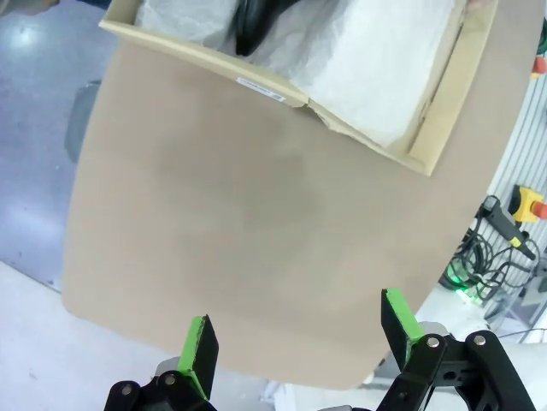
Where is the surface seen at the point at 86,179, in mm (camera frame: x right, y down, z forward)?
(-267, -59, 369)

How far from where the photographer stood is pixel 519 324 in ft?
2.574

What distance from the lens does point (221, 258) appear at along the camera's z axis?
0.436 meters

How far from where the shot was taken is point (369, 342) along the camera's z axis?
53.2 cm

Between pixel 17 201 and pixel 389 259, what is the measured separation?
163.3 cm

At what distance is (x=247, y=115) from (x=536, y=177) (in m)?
0.740

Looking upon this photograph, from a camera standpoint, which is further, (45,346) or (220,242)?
(45,346)

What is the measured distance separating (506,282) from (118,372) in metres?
1.836

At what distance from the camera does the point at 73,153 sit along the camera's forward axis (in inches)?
43.85

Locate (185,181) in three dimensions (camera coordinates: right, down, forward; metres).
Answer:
(-0.122, -0.053, 0.389)

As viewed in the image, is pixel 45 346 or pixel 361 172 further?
pixel 45 346

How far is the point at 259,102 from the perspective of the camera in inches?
14.34

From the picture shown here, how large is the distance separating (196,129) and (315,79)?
17.9 cm

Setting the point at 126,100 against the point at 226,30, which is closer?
the point at 226,30

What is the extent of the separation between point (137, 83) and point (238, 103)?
0.441 ft

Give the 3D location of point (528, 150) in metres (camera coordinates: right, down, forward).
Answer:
(0.613, -0.175, 0.569)

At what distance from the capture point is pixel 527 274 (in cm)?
68.6

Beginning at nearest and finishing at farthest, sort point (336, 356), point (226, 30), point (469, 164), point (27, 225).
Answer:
point (226, 30) < point (469, 164) < point (336, 356) < point (27, 225)

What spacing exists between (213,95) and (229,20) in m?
0.111

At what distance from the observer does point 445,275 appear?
60.7 cm

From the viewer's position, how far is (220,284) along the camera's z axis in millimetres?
452

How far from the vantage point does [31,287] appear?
1230mm

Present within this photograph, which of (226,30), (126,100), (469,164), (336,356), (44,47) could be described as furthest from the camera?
(44,47)
